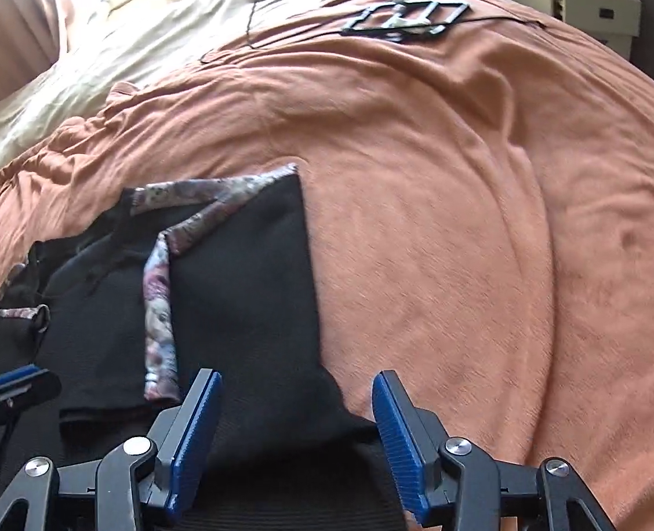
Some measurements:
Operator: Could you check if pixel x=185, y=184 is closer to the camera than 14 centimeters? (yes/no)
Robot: No.
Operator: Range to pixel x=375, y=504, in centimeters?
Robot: 15.5 centimeters.
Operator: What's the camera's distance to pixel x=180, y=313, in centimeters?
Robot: 24.5 centimeters.
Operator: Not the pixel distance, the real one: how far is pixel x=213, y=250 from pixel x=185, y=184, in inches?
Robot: 3.4 inches.
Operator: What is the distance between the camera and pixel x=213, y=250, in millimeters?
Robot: 268 millimeters.
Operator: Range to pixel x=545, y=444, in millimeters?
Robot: 155 millimeters.
